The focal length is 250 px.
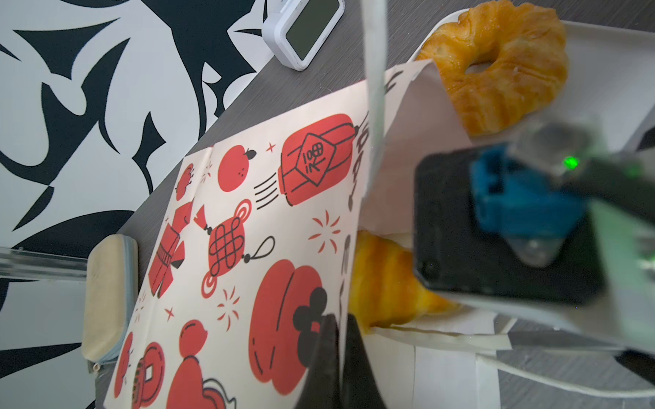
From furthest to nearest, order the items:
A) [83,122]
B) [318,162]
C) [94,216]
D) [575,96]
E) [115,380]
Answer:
[94,216], [83,122], [115,380], [575,96], [318,162]

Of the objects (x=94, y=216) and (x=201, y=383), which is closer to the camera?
(x=201, y=383)

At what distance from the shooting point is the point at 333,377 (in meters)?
0.068

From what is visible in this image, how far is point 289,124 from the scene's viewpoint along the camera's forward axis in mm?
177

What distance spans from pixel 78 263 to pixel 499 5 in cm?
81.6

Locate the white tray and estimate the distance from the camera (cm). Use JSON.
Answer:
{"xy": [623, 57], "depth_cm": 19.6}

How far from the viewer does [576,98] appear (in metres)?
0.205

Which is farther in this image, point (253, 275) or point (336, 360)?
point (253, 275)

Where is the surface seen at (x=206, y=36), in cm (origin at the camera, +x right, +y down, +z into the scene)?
(-21.1, -27.4, 41.9)

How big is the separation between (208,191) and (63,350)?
48.9 cm

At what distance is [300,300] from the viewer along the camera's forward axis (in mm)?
124

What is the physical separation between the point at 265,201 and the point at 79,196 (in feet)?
1.700

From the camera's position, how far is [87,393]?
443 millimetres

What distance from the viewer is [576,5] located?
0.750 ft

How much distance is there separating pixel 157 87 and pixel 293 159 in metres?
0.415

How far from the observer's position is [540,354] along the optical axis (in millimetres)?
174

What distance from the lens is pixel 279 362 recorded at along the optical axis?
0.121m

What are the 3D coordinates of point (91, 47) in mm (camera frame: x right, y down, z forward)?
(-347, -217, 361)
